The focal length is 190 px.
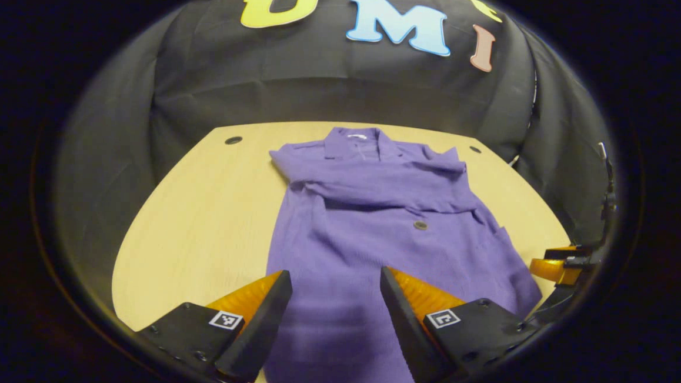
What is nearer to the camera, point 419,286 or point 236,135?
point 419,286

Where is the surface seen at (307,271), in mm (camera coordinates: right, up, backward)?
(-40, -111, -209)

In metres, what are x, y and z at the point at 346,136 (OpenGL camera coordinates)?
(0.018, 0.183, -0.526)

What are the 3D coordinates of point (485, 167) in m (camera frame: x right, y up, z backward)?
(0.491, 0.090, -0.494)

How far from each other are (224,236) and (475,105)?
1025 mm

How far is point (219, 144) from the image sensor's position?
0.51 meters

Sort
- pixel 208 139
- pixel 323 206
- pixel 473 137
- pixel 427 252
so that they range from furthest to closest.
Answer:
pixel 473 137
pixel 208 139
pixel 323 206
pixel 427 252

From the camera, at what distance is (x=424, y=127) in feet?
2.35

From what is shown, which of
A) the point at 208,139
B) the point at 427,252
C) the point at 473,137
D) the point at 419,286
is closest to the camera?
the point at 419,286

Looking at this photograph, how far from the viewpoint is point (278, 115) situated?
0.66 meters

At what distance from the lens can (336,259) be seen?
0.23 meters

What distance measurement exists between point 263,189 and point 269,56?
58.7 centimetres

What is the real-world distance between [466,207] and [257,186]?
1.324 ft

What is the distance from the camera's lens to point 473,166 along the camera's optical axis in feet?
1.60

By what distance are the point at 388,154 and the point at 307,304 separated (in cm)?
42.1

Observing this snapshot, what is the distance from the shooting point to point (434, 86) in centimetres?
56.6

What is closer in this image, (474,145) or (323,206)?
(323,206)

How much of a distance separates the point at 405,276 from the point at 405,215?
0.557 feet

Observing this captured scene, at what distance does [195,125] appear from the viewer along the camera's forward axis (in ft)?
2.06

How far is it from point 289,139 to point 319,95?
0.811ft

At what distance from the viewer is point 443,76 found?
0.52m

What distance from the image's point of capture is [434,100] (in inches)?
24.42

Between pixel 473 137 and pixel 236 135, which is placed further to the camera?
pixel 473 137
